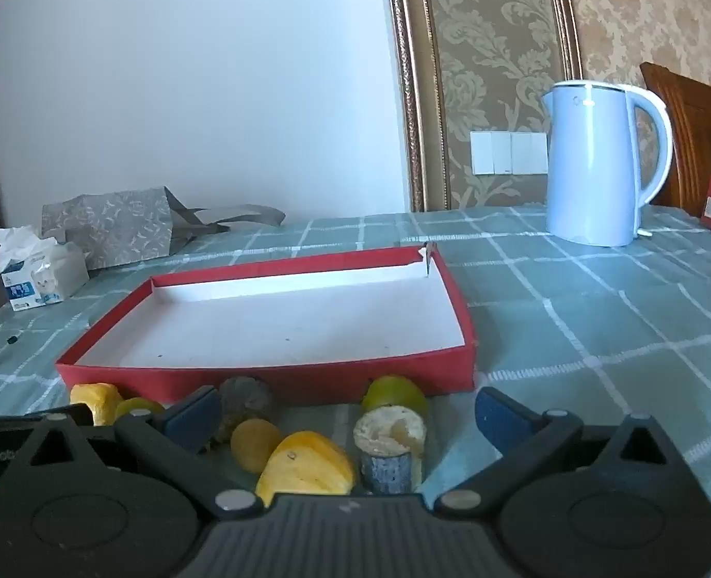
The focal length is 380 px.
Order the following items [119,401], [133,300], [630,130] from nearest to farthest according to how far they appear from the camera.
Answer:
1. [119,401]
2. [133,300]
3. [630,130]

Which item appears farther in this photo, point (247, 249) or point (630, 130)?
point (247, 249)

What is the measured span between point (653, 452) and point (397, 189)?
83.1cm

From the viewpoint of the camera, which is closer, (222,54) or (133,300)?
(133,300)

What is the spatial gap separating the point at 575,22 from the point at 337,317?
0.83 m

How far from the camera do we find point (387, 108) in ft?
2.56

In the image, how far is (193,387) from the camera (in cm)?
23.2

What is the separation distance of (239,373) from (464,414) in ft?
0.46

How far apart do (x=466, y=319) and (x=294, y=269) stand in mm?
212

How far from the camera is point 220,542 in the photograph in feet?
0.14

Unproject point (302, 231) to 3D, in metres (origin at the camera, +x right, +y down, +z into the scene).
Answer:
(-0.088, -0.096, 0.635)

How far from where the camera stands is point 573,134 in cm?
45.0

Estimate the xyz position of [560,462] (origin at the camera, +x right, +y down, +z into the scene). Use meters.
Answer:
(0.046, 0.039, 0.072)

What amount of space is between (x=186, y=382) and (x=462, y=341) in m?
0.20

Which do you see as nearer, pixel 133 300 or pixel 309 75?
pixel 133 300

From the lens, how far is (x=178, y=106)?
0.77 metres

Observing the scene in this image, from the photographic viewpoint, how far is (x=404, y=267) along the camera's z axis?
397 millimetres

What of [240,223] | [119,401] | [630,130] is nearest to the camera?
[119,401]

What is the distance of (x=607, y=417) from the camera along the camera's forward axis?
0.617 ft

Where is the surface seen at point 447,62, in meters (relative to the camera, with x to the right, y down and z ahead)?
(0.183, -0.450, 0.656)

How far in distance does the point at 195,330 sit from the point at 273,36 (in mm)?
712

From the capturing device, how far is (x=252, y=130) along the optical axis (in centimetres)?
79.9

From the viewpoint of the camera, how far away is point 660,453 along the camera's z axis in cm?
5.7
